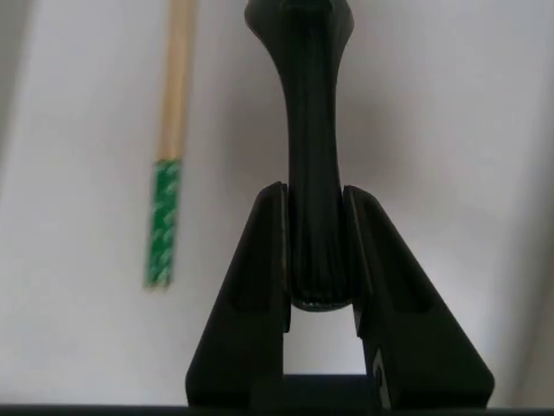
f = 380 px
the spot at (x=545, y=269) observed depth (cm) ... 20.2
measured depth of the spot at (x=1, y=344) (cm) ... 24.0
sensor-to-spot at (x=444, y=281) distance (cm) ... 23.0
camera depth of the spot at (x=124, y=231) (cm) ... 24.2
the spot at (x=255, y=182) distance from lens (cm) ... 23.7
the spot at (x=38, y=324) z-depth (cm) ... 24.1
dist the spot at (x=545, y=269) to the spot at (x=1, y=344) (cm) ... 32.9
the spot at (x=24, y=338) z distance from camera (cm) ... 24.1
